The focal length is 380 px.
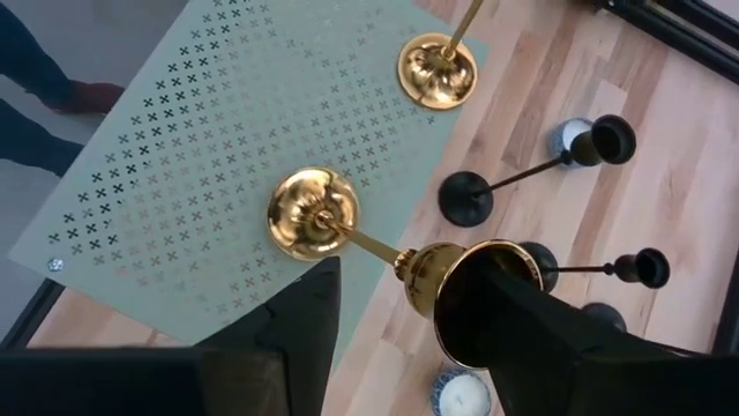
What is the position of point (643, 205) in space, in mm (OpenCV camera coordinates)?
(366, -6, 495)

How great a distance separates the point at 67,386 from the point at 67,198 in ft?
0.925

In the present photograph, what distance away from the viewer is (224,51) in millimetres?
286

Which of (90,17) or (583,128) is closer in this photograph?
(583,128)

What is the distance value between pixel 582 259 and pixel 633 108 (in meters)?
0.232

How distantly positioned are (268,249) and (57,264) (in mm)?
137

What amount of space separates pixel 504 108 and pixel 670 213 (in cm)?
26.9

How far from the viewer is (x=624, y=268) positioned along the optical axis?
0.306 m

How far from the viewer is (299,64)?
0.294 metres

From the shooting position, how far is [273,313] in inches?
2.75

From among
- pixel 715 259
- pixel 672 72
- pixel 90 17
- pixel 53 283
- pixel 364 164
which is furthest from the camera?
pixel 90 17

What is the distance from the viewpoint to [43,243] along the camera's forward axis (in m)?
0.245

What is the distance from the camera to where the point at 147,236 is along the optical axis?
0.258 meters

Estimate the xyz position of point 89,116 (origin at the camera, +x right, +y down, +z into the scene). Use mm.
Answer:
(-845, -281, 1110)

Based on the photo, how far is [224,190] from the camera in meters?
0.271

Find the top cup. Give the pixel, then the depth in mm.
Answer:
[469, 303], 97 mm

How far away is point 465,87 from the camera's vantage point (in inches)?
11.94

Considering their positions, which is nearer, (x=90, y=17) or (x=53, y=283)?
(x=53, y=283)
